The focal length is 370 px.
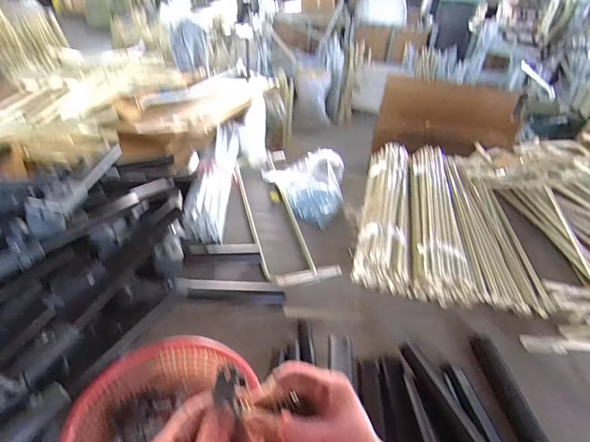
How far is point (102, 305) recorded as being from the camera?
753 millimetres

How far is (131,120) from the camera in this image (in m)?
1.458

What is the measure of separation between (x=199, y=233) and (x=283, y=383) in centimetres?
78.3

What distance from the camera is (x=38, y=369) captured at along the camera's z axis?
0.635 meters

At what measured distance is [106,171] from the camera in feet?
3.438

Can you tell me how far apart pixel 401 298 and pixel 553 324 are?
1.108 ft

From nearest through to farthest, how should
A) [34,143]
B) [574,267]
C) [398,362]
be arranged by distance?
[398,362] < [574,267] < [34,143]

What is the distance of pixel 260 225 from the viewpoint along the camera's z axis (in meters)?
1.145

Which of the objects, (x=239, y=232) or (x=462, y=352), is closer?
(x=462, y=352)

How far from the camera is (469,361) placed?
0.815 m

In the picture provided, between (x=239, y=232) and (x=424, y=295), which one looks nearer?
(x=424, y=295)

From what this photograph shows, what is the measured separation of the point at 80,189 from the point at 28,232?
146 millimetres

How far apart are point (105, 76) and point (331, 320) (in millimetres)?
1446

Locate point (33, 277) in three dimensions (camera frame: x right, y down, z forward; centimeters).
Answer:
(-56.8, 12.3, 79.5)

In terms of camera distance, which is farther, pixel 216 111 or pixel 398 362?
pixel 216 111

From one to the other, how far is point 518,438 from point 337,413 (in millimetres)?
562

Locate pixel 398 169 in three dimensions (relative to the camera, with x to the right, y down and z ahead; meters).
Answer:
(0.356, -0.180, 1.281)

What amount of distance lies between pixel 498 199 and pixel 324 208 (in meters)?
0.616

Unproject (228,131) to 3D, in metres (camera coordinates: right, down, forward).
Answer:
(-0.271, -0.366, 1.498)

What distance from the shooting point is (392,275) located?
912 mm

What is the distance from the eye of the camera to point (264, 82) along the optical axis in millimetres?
2042

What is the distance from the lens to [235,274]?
967 millimetres

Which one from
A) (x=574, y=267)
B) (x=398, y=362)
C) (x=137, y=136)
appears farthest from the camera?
(x=137, y=136)
